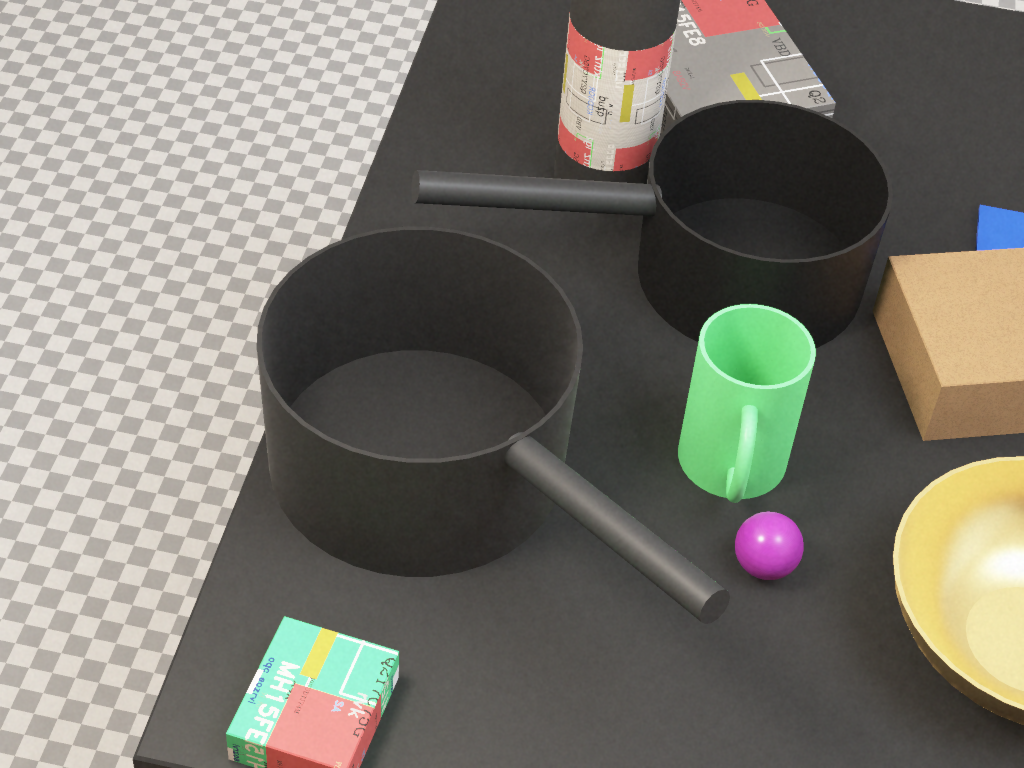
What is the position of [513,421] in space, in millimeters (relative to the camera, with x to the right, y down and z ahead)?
(1, 25, 1239)

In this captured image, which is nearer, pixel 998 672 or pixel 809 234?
pixel 998 672

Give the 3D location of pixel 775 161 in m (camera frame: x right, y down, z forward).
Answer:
(0.196, -0.166, 1.375)

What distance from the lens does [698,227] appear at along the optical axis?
1379 mm

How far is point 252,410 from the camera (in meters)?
2.183

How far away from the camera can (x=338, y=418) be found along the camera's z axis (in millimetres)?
1232

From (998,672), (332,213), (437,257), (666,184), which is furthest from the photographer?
(332,213)

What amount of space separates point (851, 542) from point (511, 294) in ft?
0.896

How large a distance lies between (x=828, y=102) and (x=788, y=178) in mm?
89

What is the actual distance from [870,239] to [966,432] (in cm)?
14.6

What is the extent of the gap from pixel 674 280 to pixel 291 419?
12.78 inches

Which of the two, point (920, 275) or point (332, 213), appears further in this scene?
point (332, 213)

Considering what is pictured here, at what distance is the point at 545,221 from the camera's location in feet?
4.528

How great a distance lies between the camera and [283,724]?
1043mm

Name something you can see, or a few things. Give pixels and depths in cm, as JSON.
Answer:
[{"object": "mug", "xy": [740, 413], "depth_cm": 115.0}]

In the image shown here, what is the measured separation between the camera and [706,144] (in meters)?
1.356

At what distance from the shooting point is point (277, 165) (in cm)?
247.7

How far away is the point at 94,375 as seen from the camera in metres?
2.205
